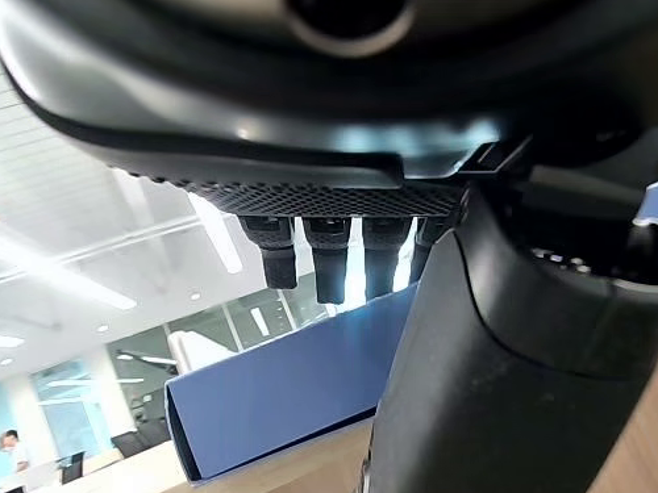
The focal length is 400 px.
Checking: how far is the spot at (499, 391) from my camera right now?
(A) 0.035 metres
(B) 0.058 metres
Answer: (B) 0.058 metres
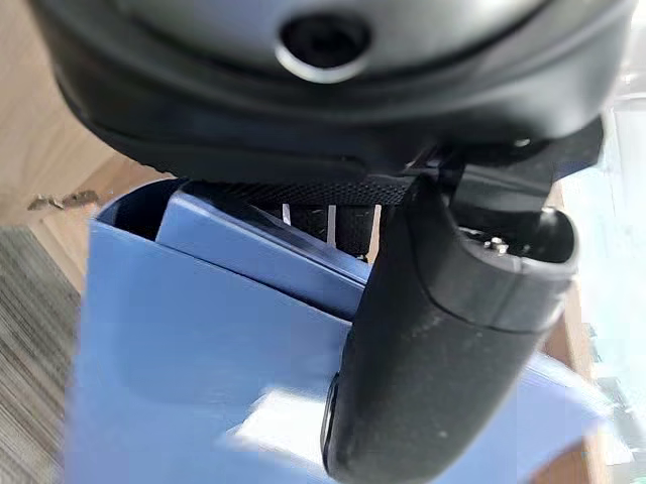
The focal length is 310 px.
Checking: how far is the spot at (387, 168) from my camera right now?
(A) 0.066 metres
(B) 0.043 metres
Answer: (A) 0.066 metres
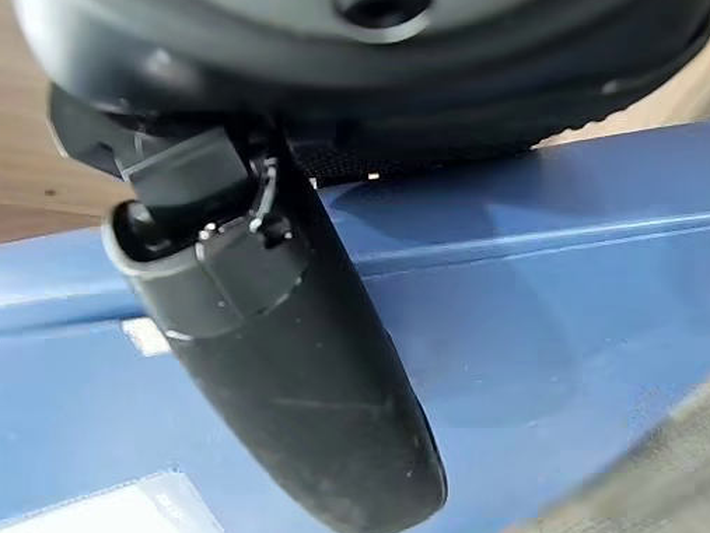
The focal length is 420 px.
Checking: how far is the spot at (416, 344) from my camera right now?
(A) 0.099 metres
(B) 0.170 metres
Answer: (A) 0.099 metres
